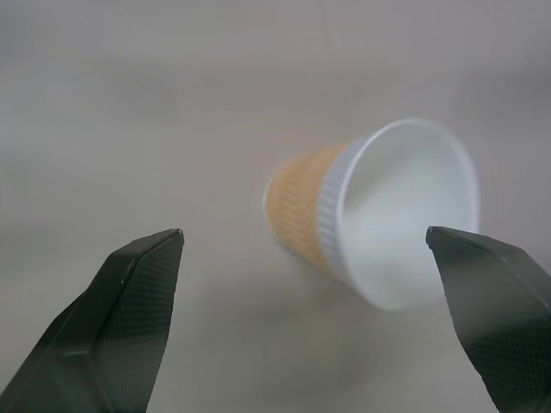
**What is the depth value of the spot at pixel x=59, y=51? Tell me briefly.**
Its depth is about 15.9cm.

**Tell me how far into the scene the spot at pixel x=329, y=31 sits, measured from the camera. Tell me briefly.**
22.1cm or so.

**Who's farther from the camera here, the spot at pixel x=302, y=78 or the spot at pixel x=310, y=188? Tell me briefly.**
My answer is the spot at pixel x=302, y=78.

